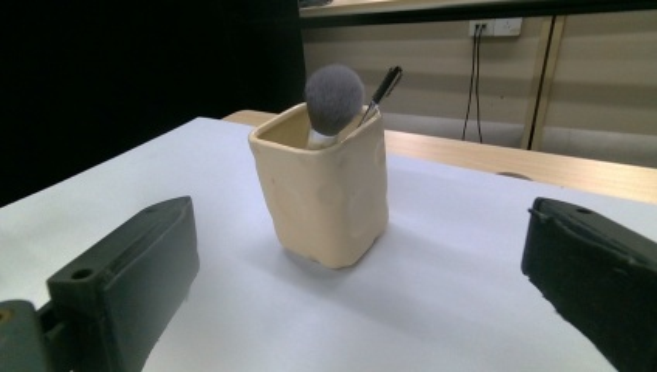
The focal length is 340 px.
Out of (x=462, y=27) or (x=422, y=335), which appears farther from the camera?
(x=462, y=27)

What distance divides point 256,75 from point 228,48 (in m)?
0.137

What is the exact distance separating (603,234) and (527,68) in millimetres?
1405

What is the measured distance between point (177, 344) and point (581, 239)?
24.6cm

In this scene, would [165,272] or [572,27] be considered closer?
[165,272]

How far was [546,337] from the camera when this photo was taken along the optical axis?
0.654ft

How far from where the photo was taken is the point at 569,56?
1146 mm

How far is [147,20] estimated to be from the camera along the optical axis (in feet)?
2.766

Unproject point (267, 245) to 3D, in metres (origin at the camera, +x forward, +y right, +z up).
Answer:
(0.305, -0.055, -0.055)

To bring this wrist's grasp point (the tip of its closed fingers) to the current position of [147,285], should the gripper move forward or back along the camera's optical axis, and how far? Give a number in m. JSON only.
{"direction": "back", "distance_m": 0.044}

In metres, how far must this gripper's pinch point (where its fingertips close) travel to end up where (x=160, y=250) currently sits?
0.061

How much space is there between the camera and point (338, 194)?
0.738 ft

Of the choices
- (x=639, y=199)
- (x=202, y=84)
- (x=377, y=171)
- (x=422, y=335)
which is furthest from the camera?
(x=202, y=84)

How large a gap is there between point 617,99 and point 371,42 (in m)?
0.931

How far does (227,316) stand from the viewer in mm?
246

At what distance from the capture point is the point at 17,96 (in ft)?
2.235

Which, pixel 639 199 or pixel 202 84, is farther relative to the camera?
pixel 202 84

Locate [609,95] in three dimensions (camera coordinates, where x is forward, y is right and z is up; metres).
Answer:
(1.142, 0.963, 0.308)

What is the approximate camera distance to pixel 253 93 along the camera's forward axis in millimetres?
1163

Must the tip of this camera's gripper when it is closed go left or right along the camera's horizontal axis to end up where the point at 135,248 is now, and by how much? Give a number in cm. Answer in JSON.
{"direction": "left", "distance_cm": 4.7}

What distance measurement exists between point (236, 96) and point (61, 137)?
0.501 m

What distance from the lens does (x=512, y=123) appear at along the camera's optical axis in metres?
1.349

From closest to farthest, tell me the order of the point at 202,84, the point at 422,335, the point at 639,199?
the point at 422,335
the point at 639,199
the point at 202,84

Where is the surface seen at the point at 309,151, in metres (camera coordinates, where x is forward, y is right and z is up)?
(0.208, -0.012, 0.021)

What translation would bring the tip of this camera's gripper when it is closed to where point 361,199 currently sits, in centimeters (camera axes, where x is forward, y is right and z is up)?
(13.2, 1.6, -0.3)

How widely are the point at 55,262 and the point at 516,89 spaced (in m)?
1.435

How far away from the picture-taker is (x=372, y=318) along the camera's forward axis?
8.95 inches
